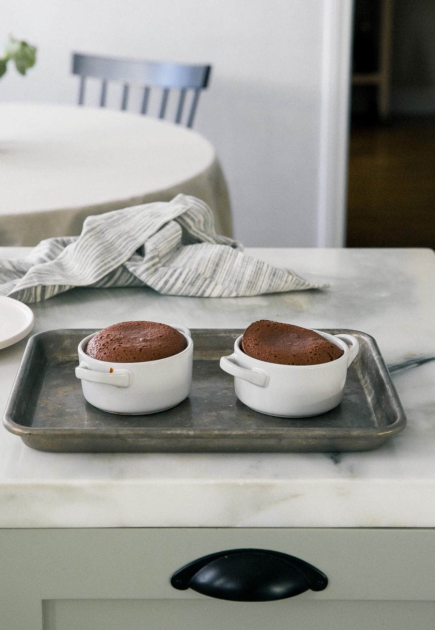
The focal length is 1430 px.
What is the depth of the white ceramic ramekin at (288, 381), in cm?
119.1
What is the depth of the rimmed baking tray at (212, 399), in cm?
120.3
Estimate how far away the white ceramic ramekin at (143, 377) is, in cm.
119.8
